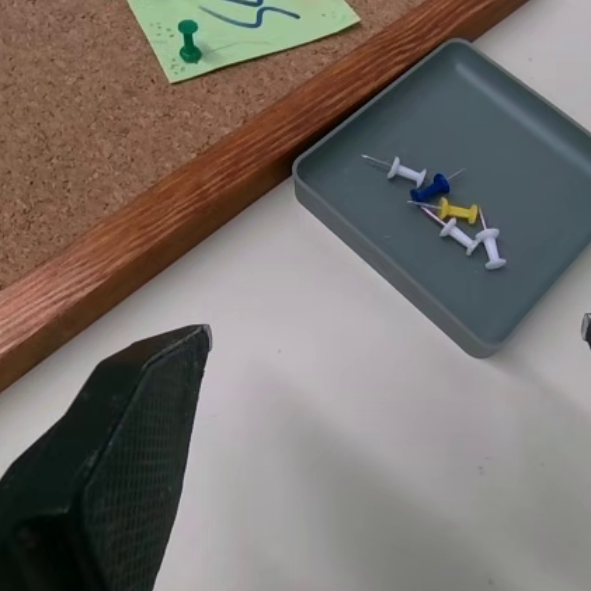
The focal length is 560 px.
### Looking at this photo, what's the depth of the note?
~20.9 cm

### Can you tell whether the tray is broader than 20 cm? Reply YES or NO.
NO

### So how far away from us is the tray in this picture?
~20.4 cm

